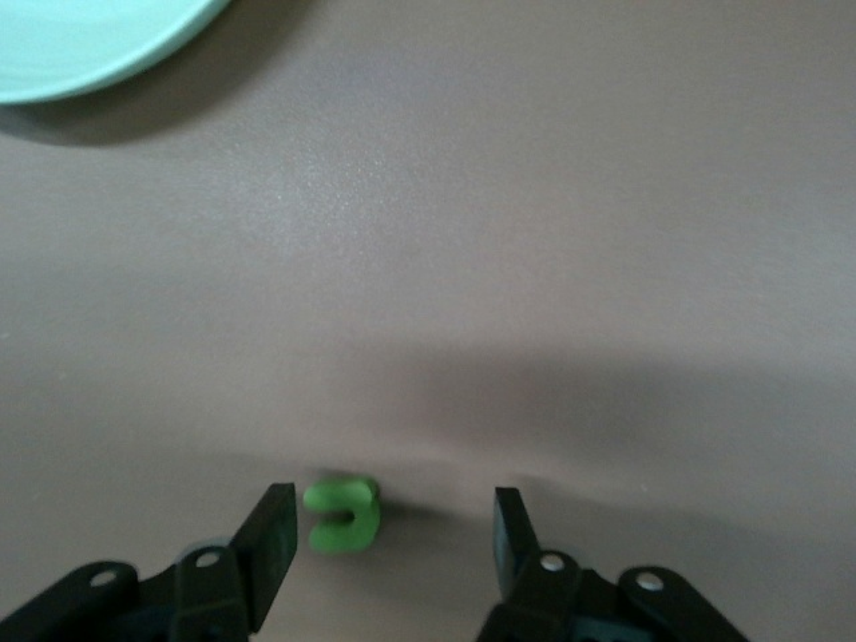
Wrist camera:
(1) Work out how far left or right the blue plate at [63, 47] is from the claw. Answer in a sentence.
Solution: The horizontal offset in the image from the tool tip to the blue plate is 0.12 m left.
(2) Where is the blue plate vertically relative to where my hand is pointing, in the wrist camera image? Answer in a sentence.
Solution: The up/down move of the end effector in its own frame that lines it up with the blue plate is 0.15 m up.
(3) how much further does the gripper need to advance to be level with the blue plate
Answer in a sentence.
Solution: The approach-axis offset between the TCP and the blue plate is 0.03 m.
